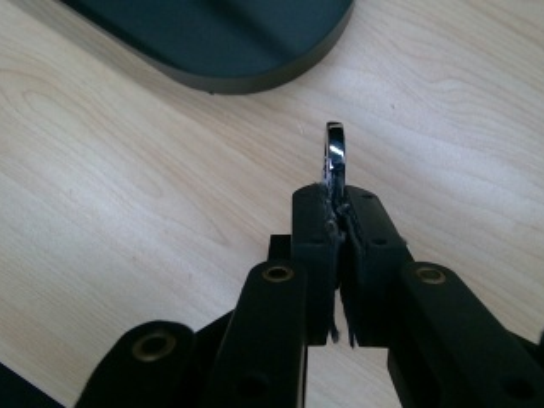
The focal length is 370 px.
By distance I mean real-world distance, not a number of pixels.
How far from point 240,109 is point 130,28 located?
82 millimetres

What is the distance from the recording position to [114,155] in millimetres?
229

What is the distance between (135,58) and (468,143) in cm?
20.8

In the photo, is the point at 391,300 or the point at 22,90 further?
the point at 22,90

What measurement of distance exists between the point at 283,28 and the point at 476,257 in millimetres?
180

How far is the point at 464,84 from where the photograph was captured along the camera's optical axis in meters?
0.215

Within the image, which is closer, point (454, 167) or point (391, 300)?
point (391, 300)

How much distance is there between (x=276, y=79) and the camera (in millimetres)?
206

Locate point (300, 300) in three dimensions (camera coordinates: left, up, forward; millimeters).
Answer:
(-5, -17, 66)

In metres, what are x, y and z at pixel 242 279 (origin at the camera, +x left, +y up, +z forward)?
(0.017, -0.045, 0.222)

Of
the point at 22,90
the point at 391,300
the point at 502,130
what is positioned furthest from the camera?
the point at 22,90

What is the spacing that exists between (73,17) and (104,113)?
0.061 meters

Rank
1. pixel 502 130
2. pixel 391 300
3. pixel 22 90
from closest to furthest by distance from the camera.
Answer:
pixel 391 300, pixel 502 130, pixel 22 90

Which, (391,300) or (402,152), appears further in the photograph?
(402,152)

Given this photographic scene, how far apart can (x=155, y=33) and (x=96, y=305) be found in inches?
6.54

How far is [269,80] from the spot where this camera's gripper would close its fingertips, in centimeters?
12.5

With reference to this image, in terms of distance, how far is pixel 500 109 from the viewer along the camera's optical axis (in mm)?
214

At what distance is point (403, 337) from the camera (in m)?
0.071

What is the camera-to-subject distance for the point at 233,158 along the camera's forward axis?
0.224 meters

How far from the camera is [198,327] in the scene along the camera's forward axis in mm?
222

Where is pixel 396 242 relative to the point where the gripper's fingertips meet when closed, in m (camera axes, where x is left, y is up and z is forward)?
(-0.009, 0.000, -0.033)

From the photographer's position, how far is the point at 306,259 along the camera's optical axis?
0.265 feet

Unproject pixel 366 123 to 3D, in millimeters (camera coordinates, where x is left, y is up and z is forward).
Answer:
(-57, 49, 219)

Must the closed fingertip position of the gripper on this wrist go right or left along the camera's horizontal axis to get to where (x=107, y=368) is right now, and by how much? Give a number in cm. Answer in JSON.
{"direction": "left", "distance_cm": 4.2}

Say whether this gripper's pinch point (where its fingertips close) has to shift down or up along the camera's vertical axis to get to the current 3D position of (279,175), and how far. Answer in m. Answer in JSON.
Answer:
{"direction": "up", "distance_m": 0.025}

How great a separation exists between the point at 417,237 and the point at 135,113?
0.185 metres

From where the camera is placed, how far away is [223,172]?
0.224 metres
